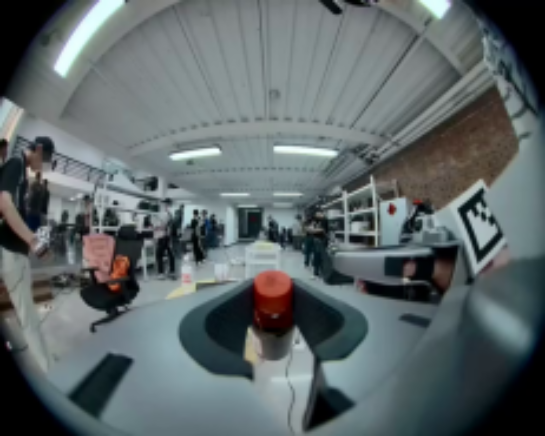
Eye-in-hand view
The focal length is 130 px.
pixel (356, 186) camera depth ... 3.27 m
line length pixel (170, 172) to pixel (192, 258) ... 3.00 m
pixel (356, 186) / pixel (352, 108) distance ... 2.31 m
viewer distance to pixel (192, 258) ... 3.82 m
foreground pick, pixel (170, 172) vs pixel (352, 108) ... pixel (352, 108)
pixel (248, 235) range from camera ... 5.43 m
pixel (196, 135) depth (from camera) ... 1.90 m
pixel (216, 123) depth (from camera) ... 1.86 m
